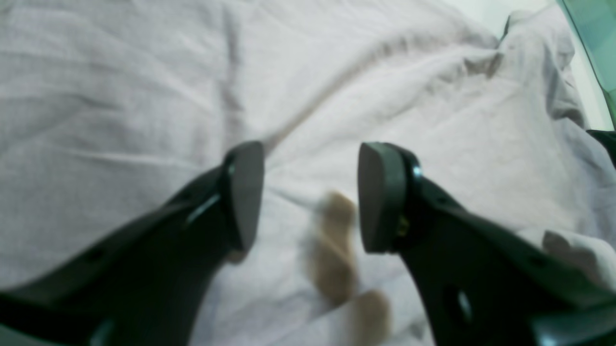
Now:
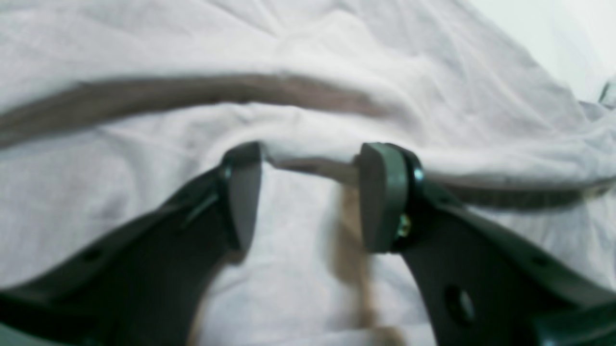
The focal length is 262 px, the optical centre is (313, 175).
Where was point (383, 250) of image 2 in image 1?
on the gripper
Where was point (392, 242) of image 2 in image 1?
on the gripper
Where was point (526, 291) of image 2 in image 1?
on the gripper
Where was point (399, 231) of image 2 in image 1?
on the gripper
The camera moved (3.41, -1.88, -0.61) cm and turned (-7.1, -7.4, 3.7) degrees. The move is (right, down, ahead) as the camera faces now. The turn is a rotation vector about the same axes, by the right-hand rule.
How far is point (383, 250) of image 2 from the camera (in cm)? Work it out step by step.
In image 1: it moves with the camera, so can't triangulate
Depth ~ 9.4 cm
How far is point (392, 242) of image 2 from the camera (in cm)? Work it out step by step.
In image 1: it moves with the camera, so can't triangulate
Depth ~ 9.3 cm
